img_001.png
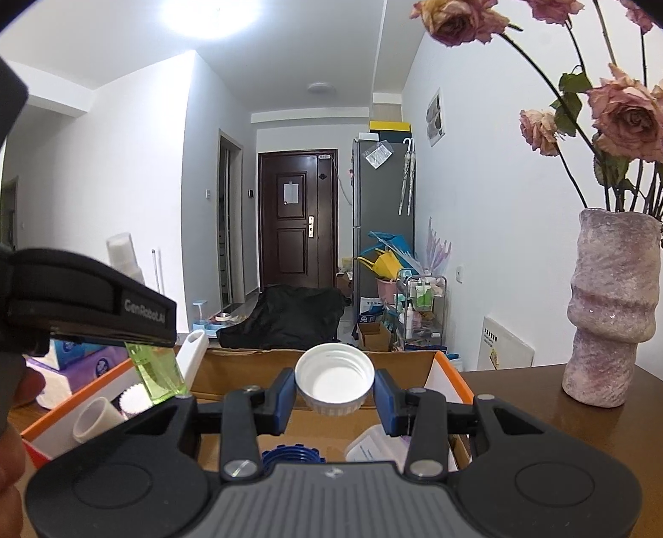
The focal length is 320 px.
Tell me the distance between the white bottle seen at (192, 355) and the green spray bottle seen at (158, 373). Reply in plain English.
A straight line from the white bottle seen at (192, 355) to the green spray bottle seen at (158, 373) would be 12 cm long.
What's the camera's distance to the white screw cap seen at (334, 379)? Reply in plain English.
The white screw cap seen at (334, 379) appears at a camera distance of 14 cm.
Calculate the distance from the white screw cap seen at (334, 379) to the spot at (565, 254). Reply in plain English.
The estimated distance from the spot at (565, 254) to the white screw cap seen at (334, 379) is 87 cm.
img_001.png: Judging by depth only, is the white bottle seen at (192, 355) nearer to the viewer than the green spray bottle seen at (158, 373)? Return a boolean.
false
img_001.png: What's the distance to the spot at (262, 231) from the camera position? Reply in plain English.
The spot at (262, 231) has a depth from the camera of 458 cm.
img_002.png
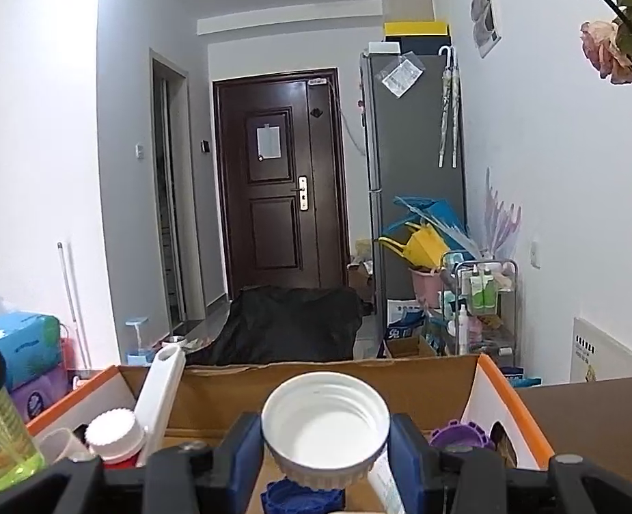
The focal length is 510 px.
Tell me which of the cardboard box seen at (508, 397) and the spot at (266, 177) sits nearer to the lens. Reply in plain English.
Of the cardboard box seen at (508, 397) and the spot at (266, 177), the shallower in depth is the cardboard box seen at (508, 397).
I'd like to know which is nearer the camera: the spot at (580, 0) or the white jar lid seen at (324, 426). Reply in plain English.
Depth-wise, of the spot at (580, 0) and the white jar lid seen at (324, 426), the nearer is the white jar lid seen at (324, 426).
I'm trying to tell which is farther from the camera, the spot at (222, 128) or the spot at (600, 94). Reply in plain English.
Comparing how far the spot at (222, 128) and the spot at (600, 94) are from the camera, the farther is the spot at (222, 128).
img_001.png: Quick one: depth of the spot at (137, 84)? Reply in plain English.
Measured from the camera, the spot at (137, 84) is 226 cm away.
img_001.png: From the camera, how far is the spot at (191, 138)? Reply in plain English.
Along the camera's viewing axis, the spot at (191, 138) is 250 cm out.
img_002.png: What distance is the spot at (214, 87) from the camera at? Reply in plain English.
Seen from the camera, the spot at (214, 87) lies at a depth of 459 cm.
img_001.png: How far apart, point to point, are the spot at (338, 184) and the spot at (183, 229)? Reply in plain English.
Between the spot at (338, 184) and the spot at (183, 229), the distance is 254 cm.
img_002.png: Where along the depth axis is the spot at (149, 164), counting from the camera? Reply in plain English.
The spot at (149, 164) is at a depth of 327 cm.
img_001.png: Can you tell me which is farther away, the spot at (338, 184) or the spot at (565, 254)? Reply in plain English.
Looking at the spot at (338, 184) and the spot at (565, 254), the one further back is the spot at (338, 184).
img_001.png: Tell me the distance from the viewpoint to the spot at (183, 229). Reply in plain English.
The distance between the lens and the spot at (183, 229) is 248 cm.
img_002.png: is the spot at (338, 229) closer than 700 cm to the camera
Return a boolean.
true
